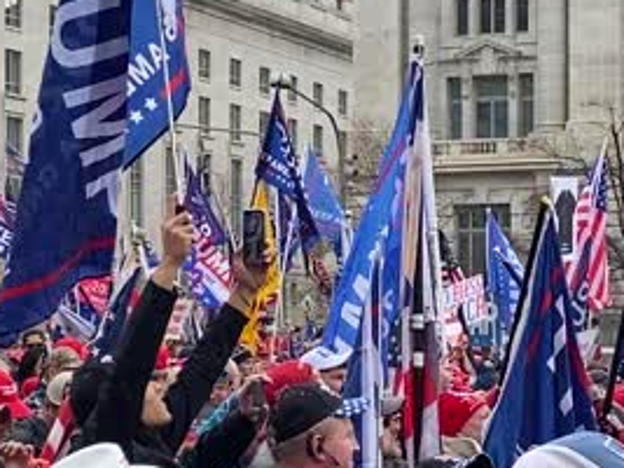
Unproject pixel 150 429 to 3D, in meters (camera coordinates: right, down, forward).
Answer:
(-0.55, 0.66, 7.22)

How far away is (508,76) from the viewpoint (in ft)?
213

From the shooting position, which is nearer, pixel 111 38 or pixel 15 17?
pixel 111 38

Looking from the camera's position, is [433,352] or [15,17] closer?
[433,352]

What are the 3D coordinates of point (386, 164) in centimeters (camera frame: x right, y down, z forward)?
(39, -36, 1087)

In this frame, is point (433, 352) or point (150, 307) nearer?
point (150, 307)

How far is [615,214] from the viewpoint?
205ft

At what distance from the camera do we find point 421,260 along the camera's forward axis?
1072 cm

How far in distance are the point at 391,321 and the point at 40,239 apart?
2882mm

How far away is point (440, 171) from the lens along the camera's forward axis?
65.0 m

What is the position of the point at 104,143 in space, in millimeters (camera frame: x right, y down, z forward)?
(-824, -357, 8419)

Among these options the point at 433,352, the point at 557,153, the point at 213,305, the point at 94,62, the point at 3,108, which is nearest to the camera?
the point at 94,62

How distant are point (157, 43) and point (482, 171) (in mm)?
56380

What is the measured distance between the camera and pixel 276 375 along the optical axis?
9.71 meters

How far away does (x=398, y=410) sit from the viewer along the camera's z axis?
34.9 feet

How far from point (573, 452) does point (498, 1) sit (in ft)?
199

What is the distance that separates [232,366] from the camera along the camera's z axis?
14542 millimetres

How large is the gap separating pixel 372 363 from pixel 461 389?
444cm

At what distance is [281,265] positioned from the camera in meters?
21.5

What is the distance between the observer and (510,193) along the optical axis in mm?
64221

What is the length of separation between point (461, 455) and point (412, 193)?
1671 mm

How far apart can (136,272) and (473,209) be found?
5466 centimetres

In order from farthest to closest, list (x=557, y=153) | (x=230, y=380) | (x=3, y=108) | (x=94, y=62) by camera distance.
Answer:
1. (x=3, y=108)
2. (x=557, y=153)
3. (x=230, y=380)
4. (x=94, y=62)
